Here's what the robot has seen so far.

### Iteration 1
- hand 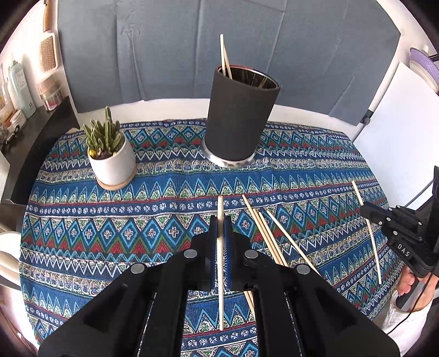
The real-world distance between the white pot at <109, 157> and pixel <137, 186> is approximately seven centimetres.
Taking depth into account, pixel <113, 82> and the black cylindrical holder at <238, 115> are thirty-seven centimetres apart.
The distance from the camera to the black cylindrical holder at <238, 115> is twenty-four centimetres.

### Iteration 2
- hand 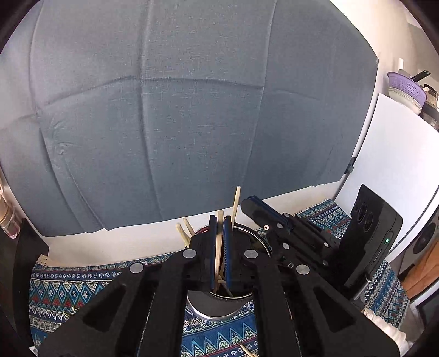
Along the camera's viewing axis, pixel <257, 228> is forty-two centimetres out.
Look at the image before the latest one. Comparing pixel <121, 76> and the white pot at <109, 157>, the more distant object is pixel <121, 76>.
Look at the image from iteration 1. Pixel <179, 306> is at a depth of four centimetres.
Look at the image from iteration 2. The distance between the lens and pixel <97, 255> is twenty-nine centimetres.
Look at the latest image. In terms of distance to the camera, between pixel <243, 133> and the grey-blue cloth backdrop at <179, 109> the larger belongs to pixel <243, 133>.
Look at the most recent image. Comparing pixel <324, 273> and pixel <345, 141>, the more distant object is pixel <345, 141>.
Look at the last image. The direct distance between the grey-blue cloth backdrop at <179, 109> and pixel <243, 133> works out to thirteen centimetres.
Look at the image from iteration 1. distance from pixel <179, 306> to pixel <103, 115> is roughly fifty-four centimetres
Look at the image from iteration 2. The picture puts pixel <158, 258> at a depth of thirty-two centimetres.
